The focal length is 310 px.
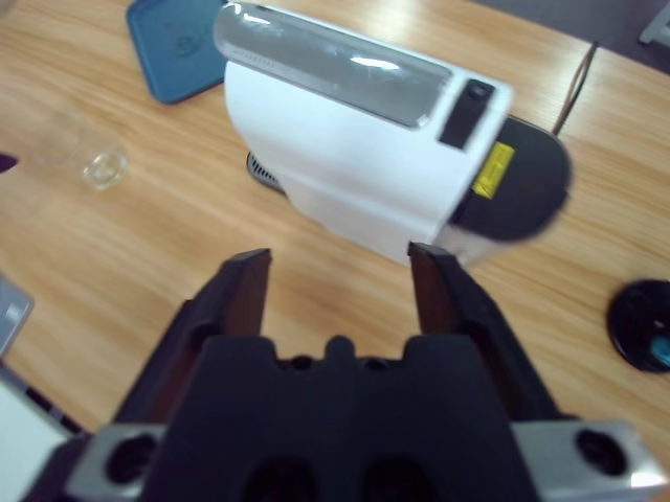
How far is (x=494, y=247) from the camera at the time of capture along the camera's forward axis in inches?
9.43

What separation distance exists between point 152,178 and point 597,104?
0.636 metres

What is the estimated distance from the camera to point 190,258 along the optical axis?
425mm

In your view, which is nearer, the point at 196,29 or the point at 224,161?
the point at 224,161

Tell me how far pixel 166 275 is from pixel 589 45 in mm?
683

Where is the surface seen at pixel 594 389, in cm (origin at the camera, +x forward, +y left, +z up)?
(35.1, -28.7, -14.2)

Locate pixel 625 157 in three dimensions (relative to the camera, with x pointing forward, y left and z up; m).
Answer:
(0.399, -0.370, 0.142)

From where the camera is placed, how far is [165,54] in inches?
19.45

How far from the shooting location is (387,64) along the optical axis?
0.657 feet

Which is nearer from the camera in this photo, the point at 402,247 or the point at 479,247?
the point at 479,247

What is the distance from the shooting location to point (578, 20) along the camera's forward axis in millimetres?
1322

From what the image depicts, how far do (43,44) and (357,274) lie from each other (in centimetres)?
71.3

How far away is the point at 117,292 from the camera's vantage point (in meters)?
0.424

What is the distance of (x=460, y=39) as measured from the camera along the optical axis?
455mm

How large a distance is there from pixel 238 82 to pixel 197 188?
262 millimetres

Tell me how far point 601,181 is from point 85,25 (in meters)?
0.866

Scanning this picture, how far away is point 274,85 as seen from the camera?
0.214 meters

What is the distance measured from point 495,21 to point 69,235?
70.4cm

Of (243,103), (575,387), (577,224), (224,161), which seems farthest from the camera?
(224,161)

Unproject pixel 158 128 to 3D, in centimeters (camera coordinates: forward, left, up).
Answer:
(47.2, 28.1, 21.0)

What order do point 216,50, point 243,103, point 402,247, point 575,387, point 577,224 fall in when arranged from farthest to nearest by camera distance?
point 216,50 > point 577,224 > point 575,387 > point 402,247 > point 243,103

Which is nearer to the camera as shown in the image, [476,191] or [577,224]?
[476,191]

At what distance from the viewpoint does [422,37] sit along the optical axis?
0.462m
